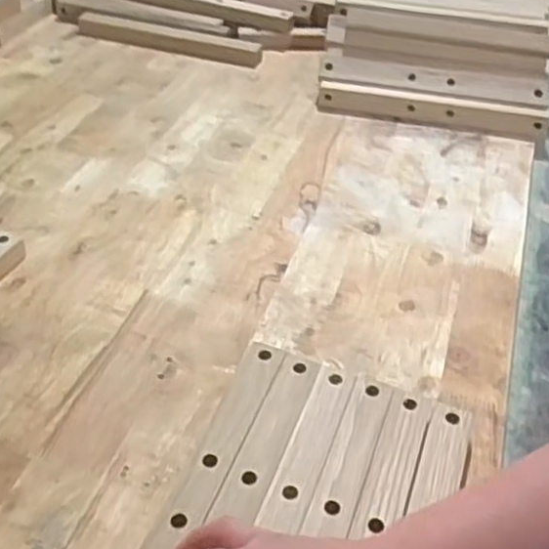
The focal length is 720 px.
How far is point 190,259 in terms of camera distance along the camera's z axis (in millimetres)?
755

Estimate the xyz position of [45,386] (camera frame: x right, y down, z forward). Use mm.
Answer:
(-199, 97, 621)

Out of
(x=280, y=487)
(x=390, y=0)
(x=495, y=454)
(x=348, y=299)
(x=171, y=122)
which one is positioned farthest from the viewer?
(x=390, y=0)

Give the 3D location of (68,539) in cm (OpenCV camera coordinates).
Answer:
(-14.7, 19.0, 51.6)

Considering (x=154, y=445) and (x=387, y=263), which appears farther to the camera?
(x=387, y=263)

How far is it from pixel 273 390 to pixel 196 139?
0.44m

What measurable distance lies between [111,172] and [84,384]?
32.8cm

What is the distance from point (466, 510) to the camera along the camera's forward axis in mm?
348

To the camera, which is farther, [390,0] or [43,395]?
[390,0]

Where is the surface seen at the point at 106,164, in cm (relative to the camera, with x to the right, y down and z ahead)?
(-20.7, -13.6, 88.1)

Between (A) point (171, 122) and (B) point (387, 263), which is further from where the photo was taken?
(A) point (171, 122)

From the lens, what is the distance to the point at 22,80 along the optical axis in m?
1.02

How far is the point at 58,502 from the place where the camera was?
1.766ft

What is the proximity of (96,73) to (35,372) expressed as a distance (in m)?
0.57

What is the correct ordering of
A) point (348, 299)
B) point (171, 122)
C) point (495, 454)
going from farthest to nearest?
point (171, 122) → point (348, 299) → point (495, 454)

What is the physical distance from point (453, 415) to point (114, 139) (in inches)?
22.15

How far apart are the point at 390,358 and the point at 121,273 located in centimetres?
28.3

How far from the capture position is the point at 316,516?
51.9 centimetres

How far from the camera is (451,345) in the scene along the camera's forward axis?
68.8 cm

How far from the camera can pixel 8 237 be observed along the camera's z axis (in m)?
0.73

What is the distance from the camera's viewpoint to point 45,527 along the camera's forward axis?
52.2 cm

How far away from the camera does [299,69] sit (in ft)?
3.59

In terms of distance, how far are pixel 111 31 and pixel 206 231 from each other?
51.7 cm
